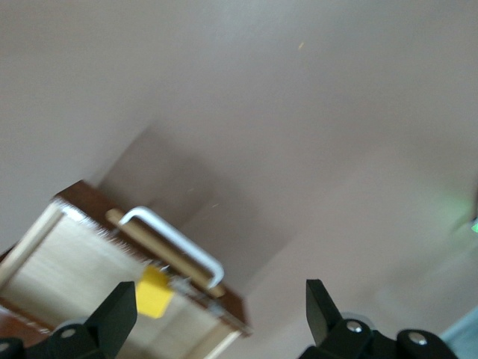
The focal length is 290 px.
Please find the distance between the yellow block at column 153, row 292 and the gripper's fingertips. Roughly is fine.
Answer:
26cm
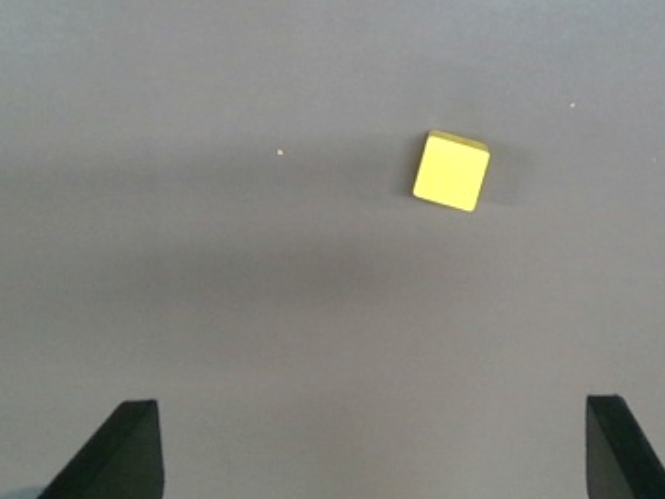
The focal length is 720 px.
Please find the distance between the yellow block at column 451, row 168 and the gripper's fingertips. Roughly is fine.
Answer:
39cm
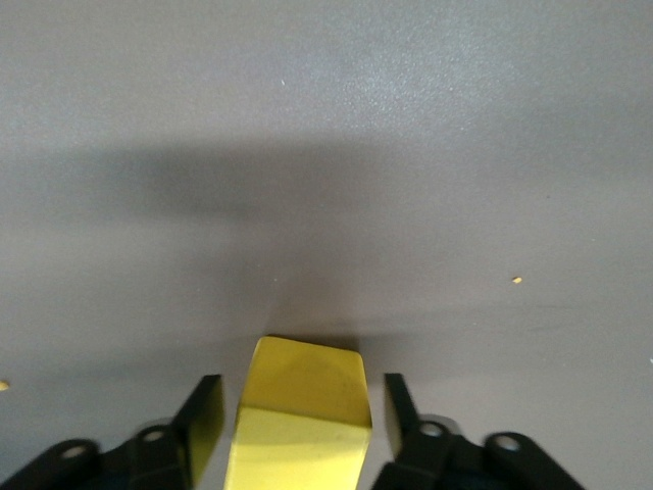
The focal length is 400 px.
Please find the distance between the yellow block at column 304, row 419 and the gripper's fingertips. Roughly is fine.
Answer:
3cm
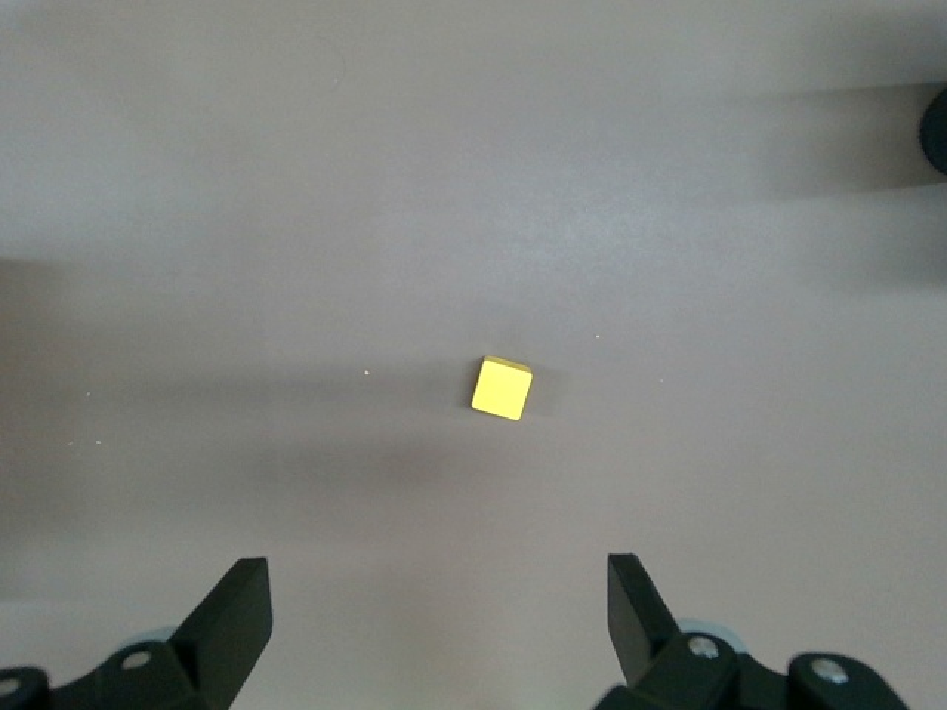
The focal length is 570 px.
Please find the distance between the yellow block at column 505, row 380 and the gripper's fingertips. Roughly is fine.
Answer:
40cm
